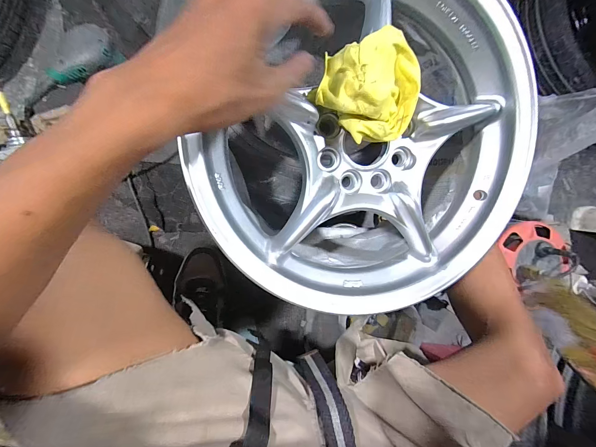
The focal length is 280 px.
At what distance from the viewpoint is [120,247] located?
0.870ft

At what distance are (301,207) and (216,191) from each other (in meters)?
0.097

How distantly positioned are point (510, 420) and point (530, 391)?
4.9 cm

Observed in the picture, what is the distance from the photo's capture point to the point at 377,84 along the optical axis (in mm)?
282

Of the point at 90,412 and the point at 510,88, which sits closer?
the point at 90,412

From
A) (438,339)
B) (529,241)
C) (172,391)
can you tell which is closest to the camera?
(172,391)

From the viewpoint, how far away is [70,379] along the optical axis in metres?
0.225

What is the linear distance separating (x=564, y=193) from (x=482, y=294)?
0.501m

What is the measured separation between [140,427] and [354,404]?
0.837ft

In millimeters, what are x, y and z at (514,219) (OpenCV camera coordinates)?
(521, -9, 673)

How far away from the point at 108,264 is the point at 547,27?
0.937m

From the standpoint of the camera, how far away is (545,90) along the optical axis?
25.86 inches

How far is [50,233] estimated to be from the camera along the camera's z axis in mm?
158

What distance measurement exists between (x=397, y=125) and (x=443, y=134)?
0.070 meters

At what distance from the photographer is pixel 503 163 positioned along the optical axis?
356 mm

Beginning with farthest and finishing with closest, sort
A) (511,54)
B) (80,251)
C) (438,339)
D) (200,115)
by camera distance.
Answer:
(438,339), (511,54), (80,251), (200,115)

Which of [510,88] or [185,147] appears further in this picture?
[510,88]

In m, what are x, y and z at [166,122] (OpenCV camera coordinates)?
(-0.073, -0.057, 0.157)

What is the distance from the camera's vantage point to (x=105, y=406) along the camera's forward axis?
0.239 m

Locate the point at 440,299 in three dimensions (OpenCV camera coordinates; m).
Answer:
(0.326, 0.175, 0.643)

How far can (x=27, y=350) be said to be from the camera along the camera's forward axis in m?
0.200

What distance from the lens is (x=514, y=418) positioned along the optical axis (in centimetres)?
38.5

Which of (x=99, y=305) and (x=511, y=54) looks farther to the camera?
(x=511, y=54)
